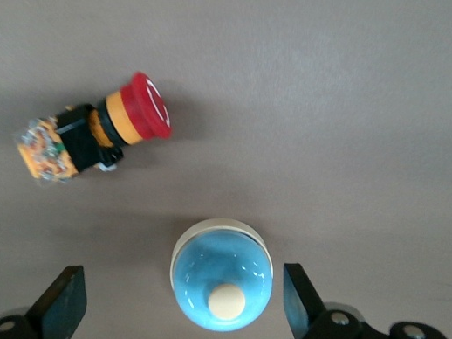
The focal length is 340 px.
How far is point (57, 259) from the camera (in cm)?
21.8
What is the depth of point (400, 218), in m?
0.22
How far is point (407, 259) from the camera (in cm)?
22.2
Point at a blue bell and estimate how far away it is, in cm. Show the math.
Position in the image: (222, 273)
Edges: (221, 218), (221, 331)
Size in pixels = 331 - 218 = 113 px
Actual size ≈ 6.3 cm
Distance from the camera = focal length * actual size / size in pixels = 340 * 6.3 / 113 = 19.0 cm
